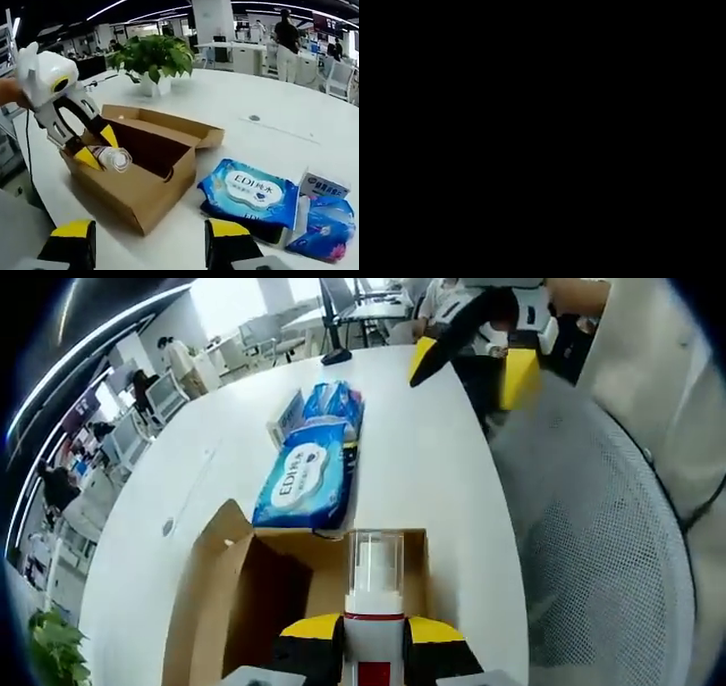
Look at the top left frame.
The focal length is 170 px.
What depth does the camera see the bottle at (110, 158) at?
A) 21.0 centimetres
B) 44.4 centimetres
A)
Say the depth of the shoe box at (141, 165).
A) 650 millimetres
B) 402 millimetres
B)
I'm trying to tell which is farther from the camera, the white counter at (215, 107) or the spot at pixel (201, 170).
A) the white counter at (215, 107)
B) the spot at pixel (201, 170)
A)
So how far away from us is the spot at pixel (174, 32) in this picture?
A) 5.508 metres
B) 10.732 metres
A)
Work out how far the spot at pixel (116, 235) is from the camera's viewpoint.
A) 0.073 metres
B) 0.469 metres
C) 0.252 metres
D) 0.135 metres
C)
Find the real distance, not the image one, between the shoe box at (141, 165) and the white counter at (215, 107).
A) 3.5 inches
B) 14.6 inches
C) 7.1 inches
B)
